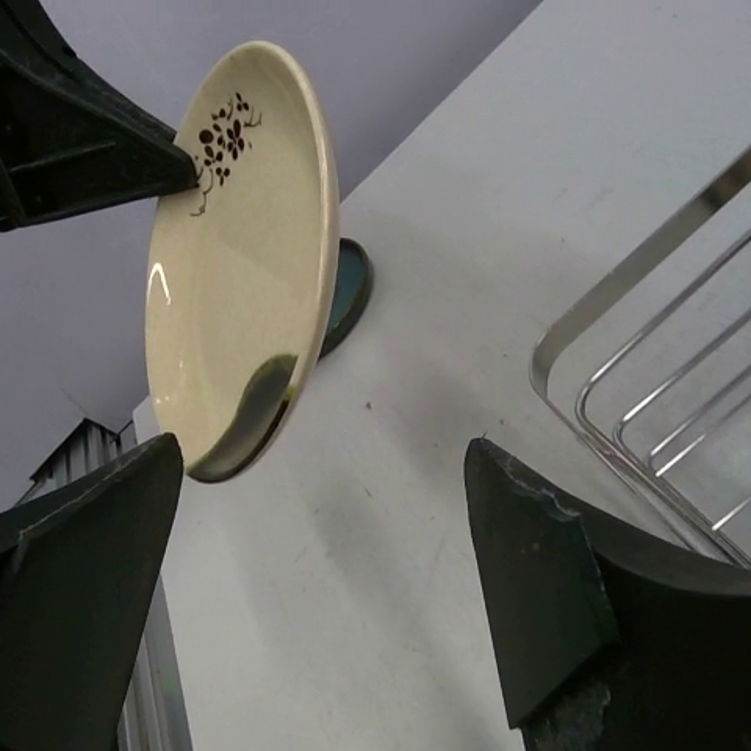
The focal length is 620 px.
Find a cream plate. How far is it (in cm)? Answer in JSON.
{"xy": [244, 243], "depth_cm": 23.8}
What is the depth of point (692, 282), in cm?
32.7
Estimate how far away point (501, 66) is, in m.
0.569
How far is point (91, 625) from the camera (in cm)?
9.7
